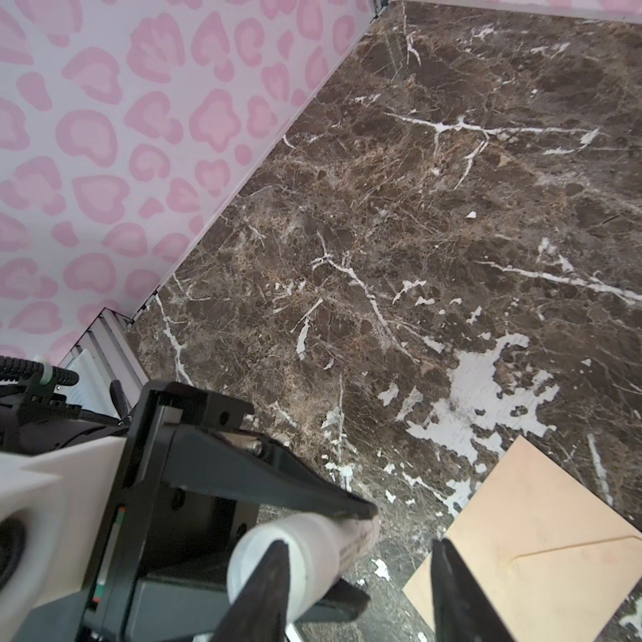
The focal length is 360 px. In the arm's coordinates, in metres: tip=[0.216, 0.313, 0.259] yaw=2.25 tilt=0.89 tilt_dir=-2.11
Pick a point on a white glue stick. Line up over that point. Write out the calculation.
White glue stick: pixel (309, 547)
Where the gripper would land: (470, 481)
Offset right in the picture ≈ -0.020 m
Offset up in the picture ≈ -0.009 m
Picture right, in the arm's axes = (cos(yaw), sin(yaw)) = (cos(2.25), sin(2.25)) = (-0.628, 0.778)
Picture up, in the arm's axes = (-sin(yaw), cos(yaw)) = (-0.778, -0.628)
Move = offset right * picture right + offset up * picture up = -0.020 * (-0.628, 0.778) + (-0.009) * (-0.778, -0.628) = (0.020, -0.010) m
Goal = tip + move = (0.216, 0.313) + (0.020, -0.010) = (0.236, 0.303) m
Distance to move = sqrt(0.020^2 + (-0.010)^2) = 0.022 m
Lined up already (within 0.02 m)? 0.022 >= 0.02, so no
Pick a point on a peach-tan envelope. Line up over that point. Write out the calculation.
Peach-tan envelope: pixel (542, 534)
Where the gripper would land: (470, 481)
Offset right in the picture ≈ 0.051 m
Offset up in the picture ≈ -0.036 m
Picture right, in the arm's axes = (cos(yaw), sin(yaw)) = (cos(2.25), sin(2.25)) = (-0.628, 0.778)
Picture up, in the arm's axes = (-sin(yaw), cos(yaw)) = (-0.778, -0.628)
Move = offset right * picture right + offset up * picture up = 0.051 * (-0.628, 0.778) + (-0.036) * (-0.778, -0.628) = (-0.004, 0.062) m
Goal = tip + move = (0.216, 0.313) + (-0.004, 0.062) = (0.212, 0.375) m
Distance to move = sqrt((-0.004)^2 + 0.062^2) = 0.062 m
Lined up already (within 0.02 m)? 0.062 >= 0.02, so no
